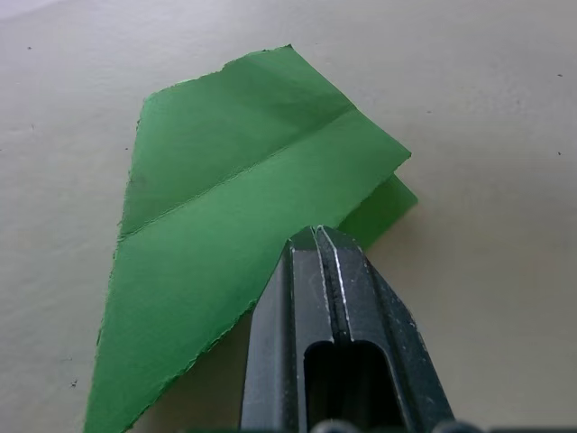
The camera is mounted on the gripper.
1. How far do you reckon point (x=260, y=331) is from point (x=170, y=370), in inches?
about 1.1 in
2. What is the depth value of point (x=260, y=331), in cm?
about 6.2 cm
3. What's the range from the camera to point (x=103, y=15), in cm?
about 19.1 cm
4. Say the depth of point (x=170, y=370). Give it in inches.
about 3.0 in
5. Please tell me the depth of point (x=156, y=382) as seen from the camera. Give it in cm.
about 7.5 cm
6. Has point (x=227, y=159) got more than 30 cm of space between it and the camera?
nope
